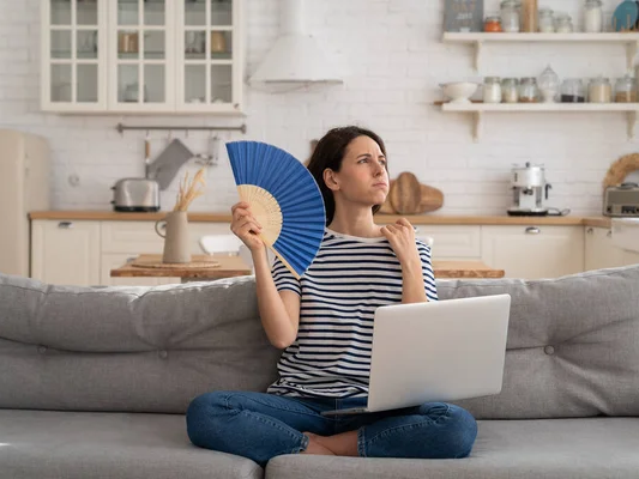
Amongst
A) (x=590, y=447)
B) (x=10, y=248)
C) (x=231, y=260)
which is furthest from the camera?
(x=10, y=248)

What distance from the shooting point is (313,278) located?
231cm

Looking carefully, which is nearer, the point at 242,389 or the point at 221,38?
the point at 242,389

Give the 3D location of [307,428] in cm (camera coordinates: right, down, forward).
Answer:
(-3, 43, 212)

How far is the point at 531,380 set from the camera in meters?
2.30

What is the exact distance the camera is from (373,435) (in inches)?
79.8

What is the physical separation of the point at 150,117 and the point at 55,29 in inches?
31.9

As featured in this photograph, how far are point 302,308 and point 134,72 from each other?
4026mm

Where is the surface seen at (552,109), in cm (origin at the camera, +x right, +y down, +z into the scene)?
(146, -82, 580)

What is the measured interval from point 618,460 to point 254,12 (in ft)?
15.5

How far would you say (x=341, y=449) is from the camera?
2076 mm

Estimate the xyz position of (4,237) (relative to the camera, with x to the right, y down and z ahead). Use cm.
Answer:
(-191, -1, 564)

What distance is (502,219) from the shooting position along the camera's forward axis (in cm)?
548

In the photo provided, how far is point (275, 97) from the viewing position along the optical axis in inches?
242

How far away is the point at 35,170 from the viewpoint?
583 cm

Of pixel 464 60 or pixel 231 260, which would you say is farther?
pixel 464 60

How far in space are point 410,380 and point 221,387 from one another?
57cm

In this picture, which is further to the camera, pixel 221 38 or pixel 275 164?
pixel 221 38

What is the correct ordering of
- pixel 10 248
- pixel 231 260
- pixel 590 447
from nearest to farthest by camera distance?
pixel 590 447 < pixel 231 260 < pixel 10 248

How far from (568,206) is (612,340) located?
388 centimetres

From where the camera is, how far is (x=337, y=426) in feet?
7.09

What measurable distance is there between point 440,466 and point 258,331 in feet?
2.13

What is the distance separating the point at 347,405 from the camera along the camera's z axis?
215cm
